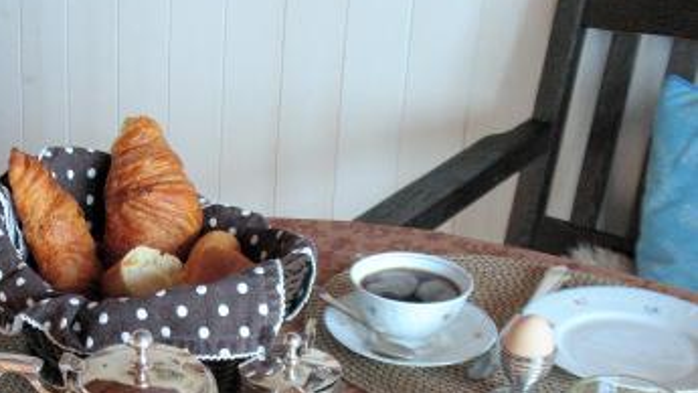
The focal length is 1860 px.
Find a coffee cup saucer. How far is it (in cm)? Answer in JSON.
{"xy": [427, 351], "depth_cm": 151.3}
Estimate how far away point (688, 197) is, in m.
1.96
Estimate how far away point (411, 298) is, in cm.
148.2
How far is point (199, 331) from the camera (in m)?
1.30
